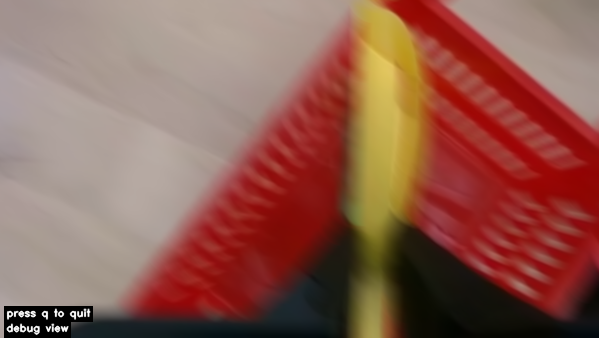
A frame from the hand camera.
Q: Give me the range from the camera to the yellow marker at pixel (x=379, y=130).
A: ~93 mm
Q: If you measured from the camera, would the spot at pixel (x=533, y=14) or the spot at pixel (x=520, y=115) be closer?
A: the spot at pixel (x=520, y=115)
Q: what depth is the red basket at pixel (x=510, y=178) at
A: ~171 mm
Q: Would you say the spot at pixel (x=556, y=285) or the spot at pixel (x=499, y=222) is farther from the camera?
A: the spot at pixel (x=499, y=222)
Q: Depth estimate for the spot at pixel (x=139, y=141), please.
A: ~180 mm
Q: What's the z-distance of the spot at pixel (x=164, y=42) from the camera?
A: ~182 mm
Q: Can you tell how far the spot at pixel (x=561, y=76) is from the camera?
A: ~179 mm
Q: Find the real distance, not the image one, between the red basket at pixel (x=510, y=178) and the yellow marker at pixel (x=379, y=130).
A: ~111 mm
